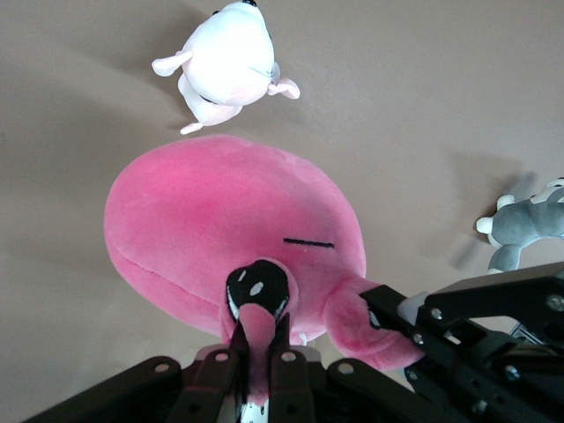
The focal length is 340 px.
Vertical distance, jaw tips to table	43 cm
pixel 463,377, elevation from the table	47 cm
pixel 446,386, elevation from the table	47 cm
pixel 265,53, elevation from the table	15 cm
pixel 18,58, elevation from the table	0 cm
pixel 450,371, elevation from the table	47 cm
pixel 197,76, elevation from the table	15 cm
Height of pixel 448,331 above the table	46 cm
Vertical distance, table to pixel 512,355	48 cm
